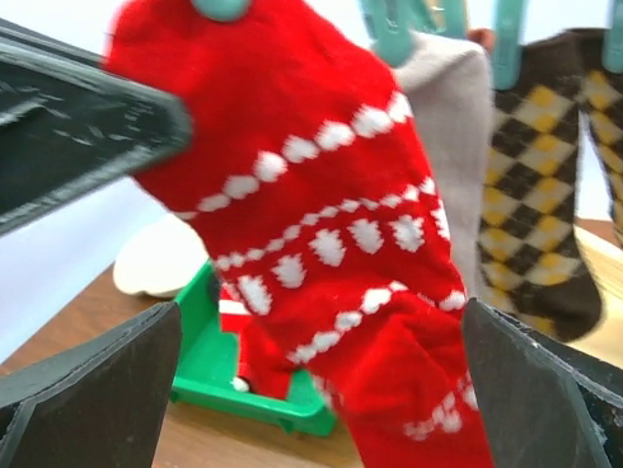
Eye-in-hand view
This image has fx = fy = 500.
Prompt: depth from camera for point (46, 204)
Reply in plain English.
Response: Roughly 13.3 centimeters from the viewpoint.

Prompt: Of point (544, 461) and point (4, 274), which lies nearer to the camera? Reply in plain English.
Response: Point (544, 461) is in front.

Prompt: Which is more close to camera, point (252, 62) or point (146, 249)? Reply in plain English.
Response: Point (252, 62) is nearer the lens.

